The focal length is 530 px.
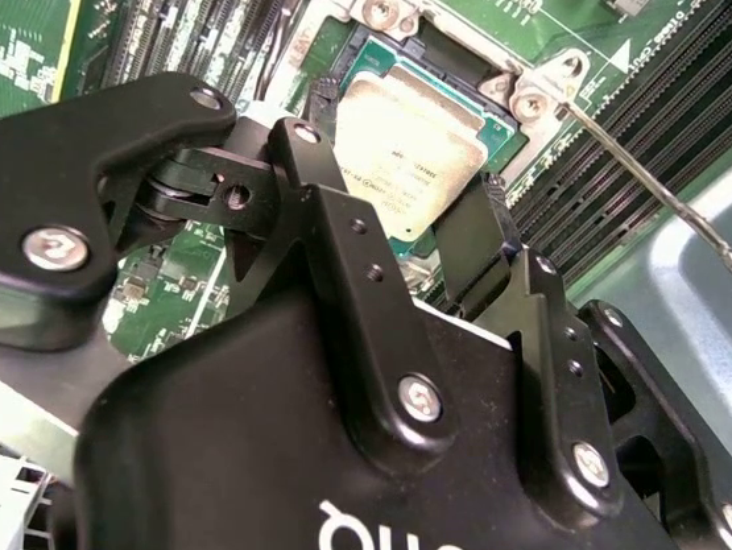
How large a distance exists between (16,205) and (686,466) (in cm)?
11.6

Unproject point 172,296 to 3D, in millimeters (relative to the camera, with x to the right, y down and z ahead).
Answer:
(-72, 8, 192)

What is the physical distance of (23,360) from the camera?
0.061m

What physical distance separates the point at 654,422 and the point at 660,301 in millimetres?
73

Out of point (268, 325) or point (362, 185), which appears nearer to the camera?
point (268, 325)

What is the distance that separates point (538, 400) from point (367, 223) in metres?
0.041

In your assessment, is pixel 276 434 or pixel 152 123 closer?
pixel 276 434

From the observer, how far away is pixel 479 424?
7.9cm

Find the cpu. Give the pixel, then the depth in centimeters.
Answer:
(401,135), 14.1 centimeters

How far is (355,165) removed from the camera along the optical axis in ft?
0.495

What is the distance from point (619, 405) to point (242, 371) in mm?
85

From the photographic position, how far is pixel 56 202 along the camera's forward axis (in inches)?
2.61

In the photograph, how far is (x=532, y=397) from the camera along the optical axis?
0.284 feet

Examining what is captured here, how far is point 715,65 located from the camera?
133 mm

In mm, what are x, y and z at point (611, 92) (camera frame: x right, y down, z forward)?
(66, -49, 141)

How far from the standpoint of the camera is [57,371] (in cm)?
6.2

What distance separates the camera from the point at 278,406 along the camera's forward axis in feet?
0.212

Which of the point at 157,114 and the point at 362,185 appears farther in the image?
the point at 362,185

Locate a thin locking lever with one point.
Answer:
(664, 190)
